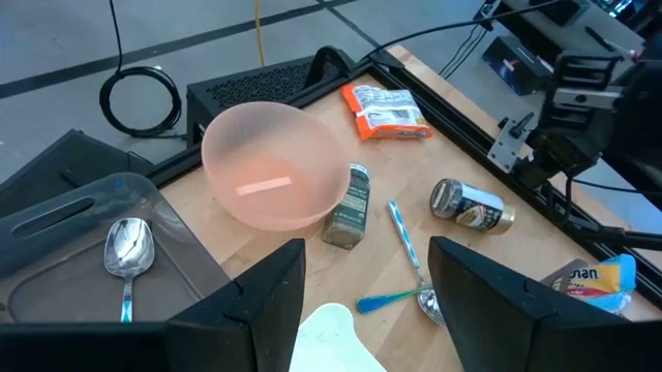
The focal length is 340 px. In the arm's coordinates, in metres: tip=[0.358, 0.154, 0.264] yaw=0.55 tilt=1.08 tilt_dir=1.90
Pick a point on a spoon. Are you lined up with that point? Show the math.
Spoon: at (123, 253)
Where the gripper would land if lowered straight down: below the image
Offset right in the image ≈ -0.125 m
Offset up in the image ≈ 0.096 m
Image right, in the arm's axes = (cos(yaw), sin(yaw)) = (cos(0.55), sin(0.55)) = (0.853, 0.523)
Image up, in the arm's axes = (-sin(yaw), cos(yaw)) = (-0.523, 0.853)
Move = offset right · image right + offset up · image up = -0.125 · (0.853, 0.523) + 0.096 · (-0.523, 0.853) = (-0.157, 0.017) m
Goal = tip + move = (0.358, 0.154) + (-0.157, 0.017) = (0.201, 0.171) m
Length of the move = √((-0.157)² + 0.017²) = 0.158 m
Lined up (within 0.02 m)? 0.158 ≥ 0.02, so no
